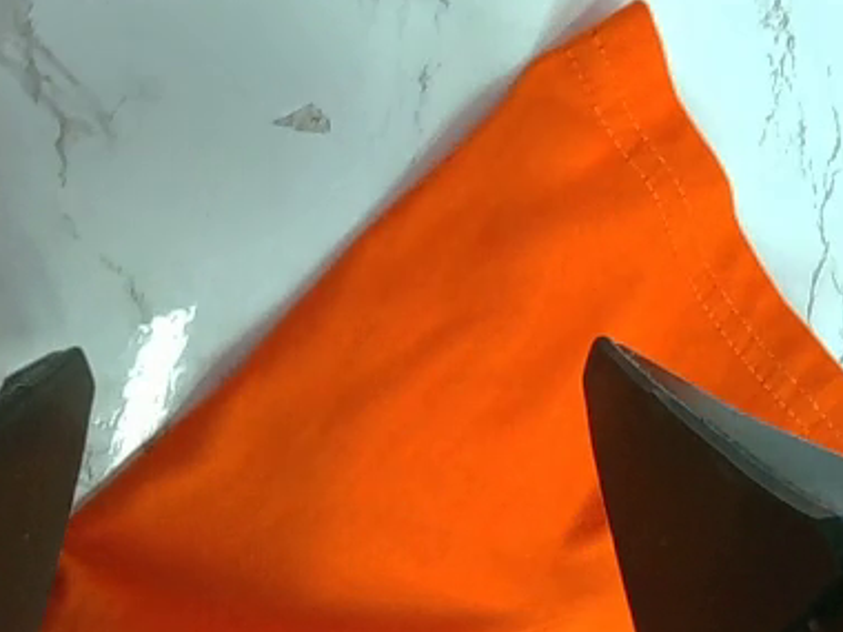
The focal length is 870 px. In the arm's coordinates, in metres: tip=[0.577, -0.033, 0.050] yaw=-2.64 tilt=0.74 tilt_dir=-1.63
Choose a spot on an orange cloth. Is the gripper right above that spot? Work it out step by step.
Orange cloth: at (347, 579)
Going straight down, the gripper lands at: (264, 309)
Error right in the picture ≈ 0.017 m
Error up in the picture ≈ -0.069 m
Picture right, in the arm's axes = (cos(yaw), sin(yaw)) = (cos(-2.64), sin(-2.64)) = (-0.877, -0.481)
Picture up, in the arm's axes = (-sin(yaw), cos(yaw)) = (0.481, -0.877)
Move = error right × picture right + error up × picture up = 0.017 × (-0.877, -0.481) + (-0.069) × (0.481, -0.877) = (-0.048, 0.052) m
Goal = tip + move = (0.577, -0.033) + (-0.048, 0.052) = (0.529, 0.019) m
Distance to move = √((-0.048)² + 0.052²) = 0.071 m
Lined up (within 0.02 m)? 0.071 ≥ 0.02, so no
